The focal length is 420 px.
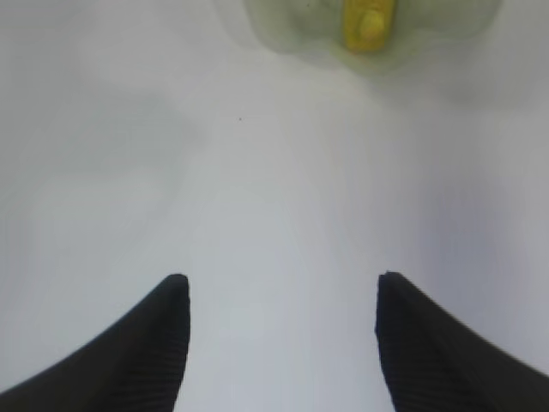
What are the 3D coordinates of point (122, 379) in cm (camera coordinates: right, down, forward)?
(-2.6, 3.2, 7.3)

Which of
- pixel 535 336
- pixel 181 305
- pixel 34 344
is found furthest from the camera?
pixel 34 344

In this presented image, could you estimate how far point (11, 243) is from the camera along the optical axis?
36.1cm

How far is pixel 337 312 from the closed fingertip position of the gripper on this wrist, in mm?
221

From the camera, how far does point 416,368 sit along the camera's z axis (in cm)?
9.1

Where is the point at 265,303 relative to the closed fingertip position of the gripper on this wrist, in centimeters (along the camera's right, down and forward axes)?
(-1.0, 5.3, 21.5)

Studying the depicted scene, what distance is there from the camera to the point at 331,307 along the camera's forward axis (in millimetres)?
329

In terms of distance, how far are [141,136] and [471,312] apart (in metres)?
0.29

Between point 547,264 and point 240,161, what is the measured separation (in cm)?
24.3

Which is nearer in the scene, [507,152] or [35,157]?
[507,152]

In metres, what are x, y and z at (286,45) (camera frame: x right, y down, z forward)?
(0.010, -0.118, 0.340)

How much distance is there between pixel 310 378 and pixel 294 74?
0.784ft

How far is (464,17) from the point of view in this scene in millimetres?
324

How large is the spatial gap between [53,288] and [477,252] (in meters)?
0.34

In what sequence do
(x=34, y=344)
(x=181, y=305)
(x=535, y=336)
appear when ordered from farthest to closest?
(x=34, y=344), (x=535, y=336), (x=181, y=305)

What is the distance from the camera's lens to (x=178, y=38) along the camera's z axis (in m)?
0.35

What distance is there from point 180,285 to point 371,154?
248mm

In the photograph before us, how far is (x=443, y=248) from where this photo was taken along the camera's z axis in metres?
0.32

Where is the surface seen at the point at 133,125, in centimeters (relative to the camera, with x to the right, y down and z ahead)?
(-11.8, -5.5, 35.3)

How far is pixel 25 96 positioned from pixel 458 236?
37.3cm

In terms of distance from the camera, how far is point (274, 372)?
33.2 cm

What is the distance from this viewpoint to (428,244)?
322mm

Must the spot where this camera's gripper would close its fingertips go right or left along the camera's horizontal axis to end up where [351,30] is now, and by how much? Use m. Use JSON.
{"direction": "right", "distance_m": 0.046}

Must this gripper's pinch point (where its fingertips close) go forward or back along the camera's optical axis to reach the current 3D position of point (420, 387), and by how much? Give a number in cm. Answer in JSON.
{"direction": "back", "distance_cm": 3.1}

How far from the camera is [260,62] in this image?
1.122 ft

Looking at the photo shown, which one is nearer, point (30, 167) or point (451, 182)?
point (451, 182)
